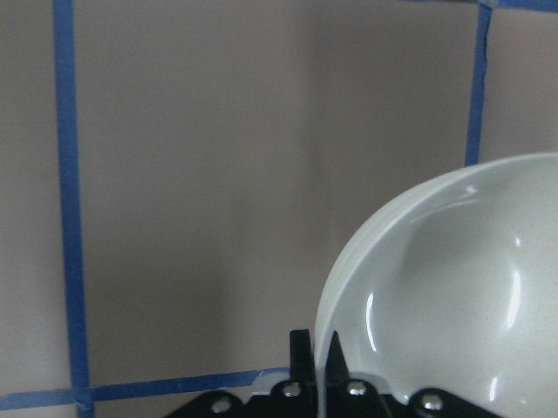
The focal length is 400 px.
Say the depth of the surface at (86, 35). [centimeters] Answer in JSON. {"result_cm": 21.1}
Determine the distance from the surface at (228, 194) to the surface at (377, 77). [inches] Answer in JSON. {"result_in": 4.5}
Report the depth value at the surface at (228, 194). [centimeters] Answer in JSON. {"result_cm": 23.7}
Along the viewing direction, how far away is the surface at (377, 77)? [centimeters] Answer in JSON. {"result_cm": 24.4}
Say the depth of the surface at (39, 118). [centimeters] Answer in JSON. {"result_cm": 21.3}
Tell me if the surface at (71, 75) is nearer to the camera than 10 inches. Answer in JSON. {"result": true}
